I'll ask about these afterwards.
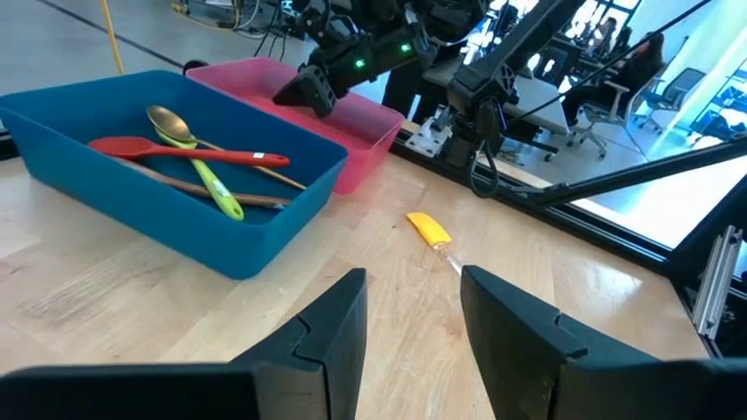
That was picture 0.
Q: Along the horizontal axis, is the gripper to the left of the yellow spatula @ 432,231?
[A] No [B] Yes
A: B
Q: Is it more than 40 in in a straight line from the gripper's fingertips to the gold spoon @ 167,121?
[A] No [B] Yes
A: A
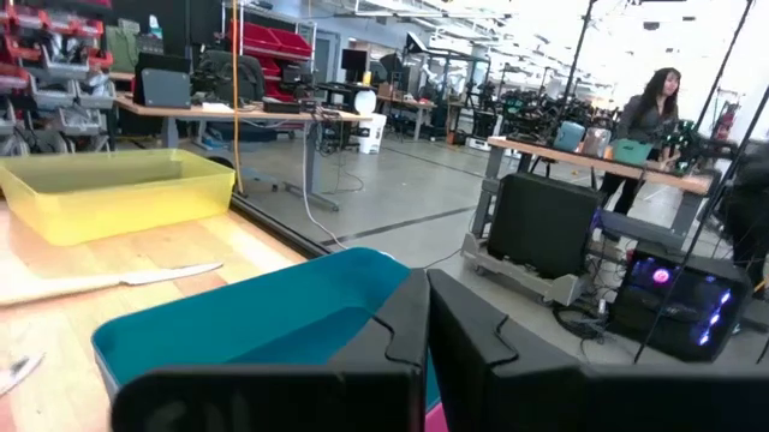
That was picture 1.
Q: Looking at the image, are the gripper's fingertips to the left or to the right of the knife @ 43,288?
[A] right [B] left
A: A
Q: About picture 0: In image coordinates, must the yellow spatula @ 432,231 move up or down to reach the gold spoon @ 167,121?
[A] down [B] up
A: B
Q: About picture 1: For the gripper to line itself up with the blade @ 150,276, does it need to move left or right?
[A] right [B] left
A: B
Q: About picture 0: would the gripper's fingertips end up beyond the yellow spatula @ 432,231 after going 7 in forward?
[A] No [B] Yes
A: A
